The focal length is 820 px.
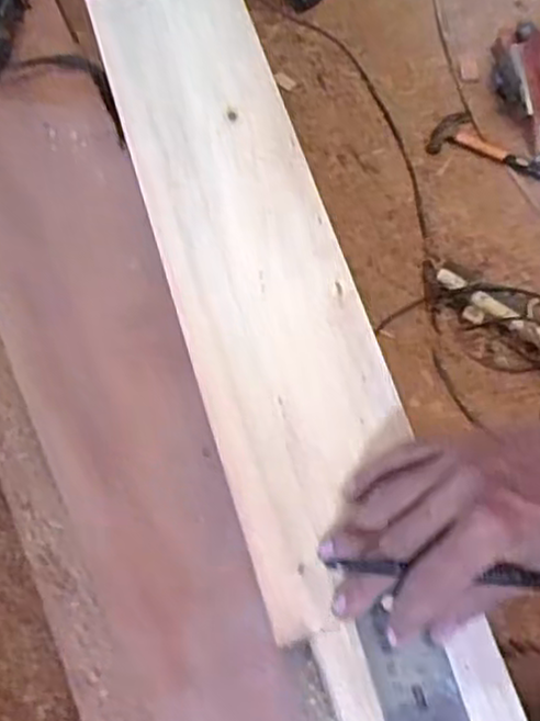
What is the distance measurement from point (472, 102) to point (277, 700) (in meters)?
1.36

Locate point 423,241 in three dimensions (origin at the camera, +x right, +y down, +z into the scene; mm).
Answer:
(264, -203, 1409)

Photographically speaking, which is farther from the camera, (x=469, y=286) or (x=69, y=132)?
(x=469, y=286)

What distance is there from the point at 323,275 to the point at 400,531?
0.18 m

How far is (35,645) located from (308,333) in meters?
0.40

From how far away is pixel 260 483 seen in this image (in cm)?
46.6

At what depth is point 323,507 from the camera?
0.45 m

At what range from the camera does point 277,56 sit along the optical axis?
1.57 meters

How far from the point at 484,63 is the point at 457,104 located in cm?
12.5

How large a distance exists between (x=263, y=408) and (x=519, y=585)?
0.18 m

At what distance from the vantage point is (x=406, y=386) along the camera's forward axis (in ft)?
4.29

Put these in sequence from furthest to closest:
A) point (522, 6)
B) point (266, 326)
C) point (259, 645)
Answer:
point (522, 6)
point (266, 326)
point (259, 645)

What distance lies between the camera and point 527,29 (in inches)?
61.83

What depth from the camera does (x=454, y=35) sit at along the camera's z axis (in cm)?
165.7

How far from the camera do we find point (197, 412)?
0.52 metres

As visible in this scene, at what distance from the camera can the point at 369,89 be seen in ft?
5.16

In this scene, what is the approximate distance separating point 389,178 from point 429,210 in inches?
3.67

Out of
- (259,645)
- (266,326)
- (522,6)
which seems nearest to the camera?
(259,645)

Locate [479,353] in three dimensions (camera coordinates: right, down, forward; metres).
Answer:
(0.336, -0.010, 1.303)

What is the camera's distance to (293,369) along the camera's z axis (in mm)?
494

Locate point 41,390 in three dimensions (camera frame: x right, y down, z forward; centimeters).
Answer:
(-14.9, 2.0, 54.2)

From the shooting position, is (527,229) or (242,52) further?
(527,229)

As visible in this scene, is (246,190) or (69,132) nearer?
(246,190)
